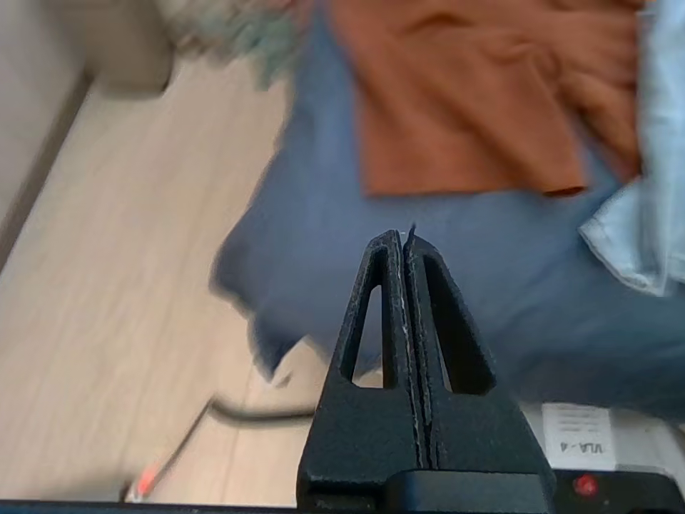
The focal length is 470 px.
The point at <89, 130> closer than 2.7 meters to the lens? yes
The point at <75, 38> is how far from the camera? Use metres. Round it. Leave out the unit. 1.13
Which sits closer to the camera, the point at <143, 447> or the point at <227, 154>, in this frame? point at <143, 447>
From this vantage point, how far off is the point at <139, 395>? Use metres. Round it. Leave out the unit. 1.02
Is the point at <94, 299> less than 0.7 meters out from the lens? no
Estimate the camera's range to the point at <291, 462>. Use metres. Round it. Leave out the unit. 0.95
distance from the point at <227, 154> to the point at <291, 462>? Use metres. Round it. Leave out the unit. 0.78
